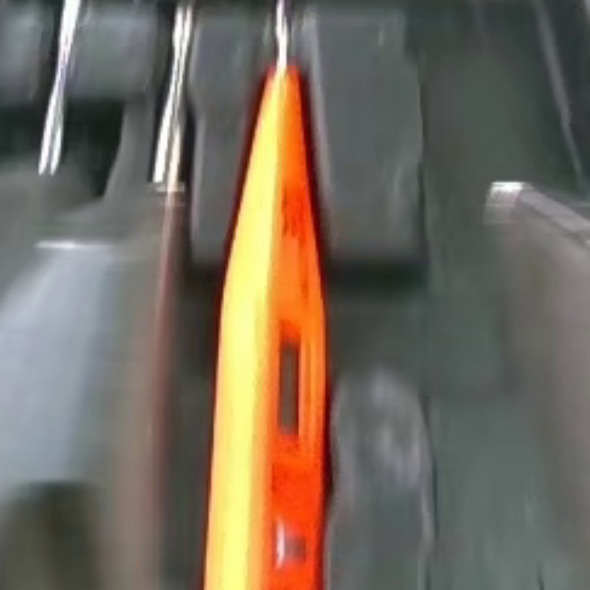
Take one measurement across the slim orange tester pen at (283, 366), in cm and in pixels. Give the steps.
Physical size ≈ 1.7 cm
Edge pixels: (217, 366), (326, 366)
Size in pixels = 326 - 217 = 109 px
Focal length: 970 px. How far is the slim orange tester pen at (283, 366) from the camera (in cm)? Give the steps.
Depth = focal length · physical size / size in pixels = 970 · 1.7 / 109 = 15.1 cm
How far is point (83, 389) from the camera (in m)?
0.07
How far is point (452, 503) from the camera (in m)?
0.14
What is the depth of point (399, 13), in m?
0.18
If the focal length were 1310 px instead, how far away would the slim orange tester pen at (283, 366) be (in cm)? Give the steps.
Depth = focal length · physical size / size in pixels = 1310 · 1.7 / 109 = 20.4 cm
